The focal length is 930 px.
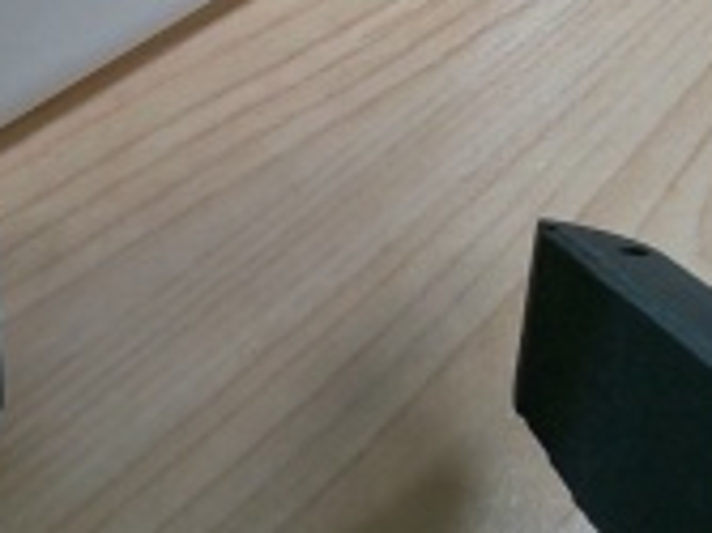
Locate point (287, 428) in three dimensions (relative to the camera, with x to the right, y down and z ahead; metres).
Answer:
(-0.009, 0.020, 0.117)

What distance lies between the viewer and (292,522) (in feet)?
0.37

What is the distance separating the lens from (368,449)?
0.12 metres

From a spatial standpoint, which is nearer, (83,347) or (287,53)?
(83,347)

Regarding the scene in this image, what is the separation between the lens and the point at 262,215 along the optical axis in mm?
129

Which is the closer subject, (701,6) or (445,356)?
(445,356)

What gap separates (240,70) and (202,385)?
0.05 m

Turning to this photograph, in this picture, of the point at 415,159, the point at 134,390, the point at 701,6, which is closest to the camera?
the point at 134,390

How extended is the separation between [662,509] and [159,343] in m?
0.06

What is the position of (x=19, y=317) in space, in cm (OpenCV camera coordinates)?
(-4.3, 0.7, 11.5)

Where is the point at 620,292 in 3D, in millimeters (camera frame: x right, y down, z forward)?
(22, 2, 87)

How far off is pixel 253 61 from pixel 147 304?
43mm

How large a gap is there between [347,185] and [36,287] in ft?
0.15

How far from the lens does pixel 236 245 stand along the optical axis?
126 millimetres

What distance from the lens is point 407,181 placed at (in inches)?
5.36

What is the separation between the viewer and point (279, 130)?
0.14 meters

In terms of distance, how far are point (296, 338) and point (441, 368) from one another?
0.02 m

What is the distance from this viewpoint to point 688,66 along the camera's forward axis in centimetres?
15.6

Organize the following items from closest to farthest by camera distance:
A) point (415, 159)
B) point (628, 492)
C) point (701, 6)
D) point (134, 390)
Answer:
point (628, 492) < point (134, 390) < point (415, 159) < point (701, 6)

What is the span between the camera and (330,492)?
11.4 centimetres

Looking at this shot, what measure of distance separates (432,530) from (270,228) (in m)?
0.04

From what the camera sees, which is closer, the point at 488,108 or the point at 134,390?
the point at 134,390

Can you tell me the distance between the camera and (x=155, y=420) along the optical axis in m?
0.11
